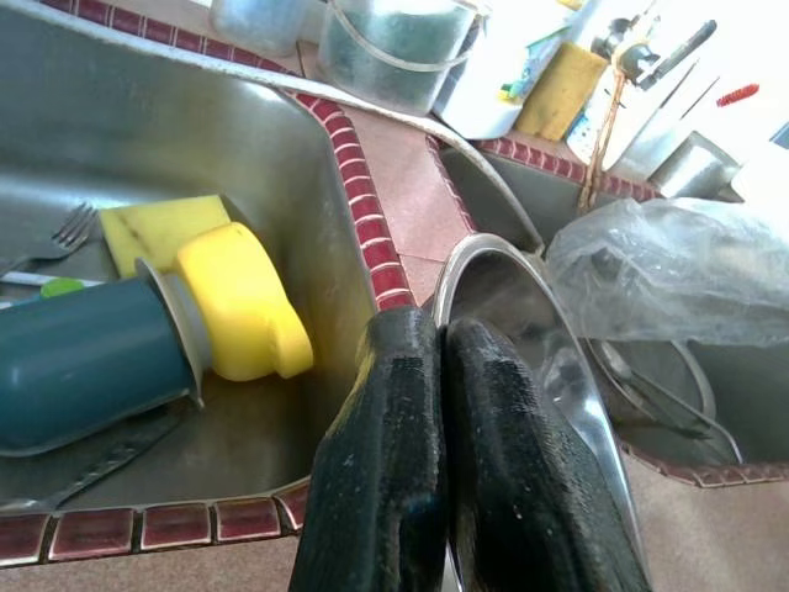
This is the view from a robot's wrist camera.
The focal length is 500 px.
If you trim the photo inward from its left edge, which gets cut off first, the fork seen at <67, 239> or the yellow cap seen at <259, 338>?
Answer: The fork.
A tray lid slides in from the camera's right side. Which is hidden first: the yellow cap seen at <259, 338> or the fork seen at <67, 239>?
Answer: The yellow cap.
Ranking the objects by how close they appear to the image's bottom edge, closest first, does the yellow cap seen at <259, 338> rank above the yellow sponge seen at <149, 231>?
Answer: Yes.
